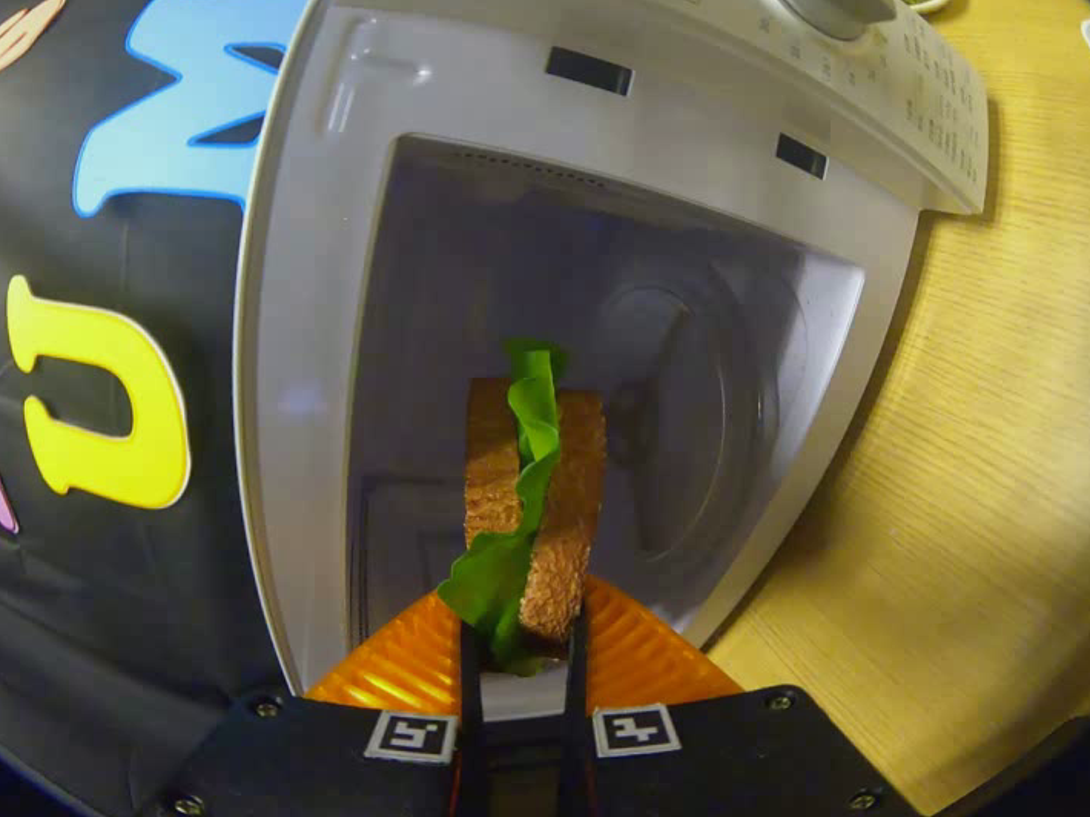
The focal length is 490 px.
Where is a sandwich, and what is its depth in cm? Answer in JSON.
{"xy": [535, 429], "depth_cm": 12.6}
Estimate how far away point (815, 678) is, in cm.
17.7
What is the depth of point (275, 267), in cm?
9.5
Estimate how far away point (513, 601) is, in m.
0.108
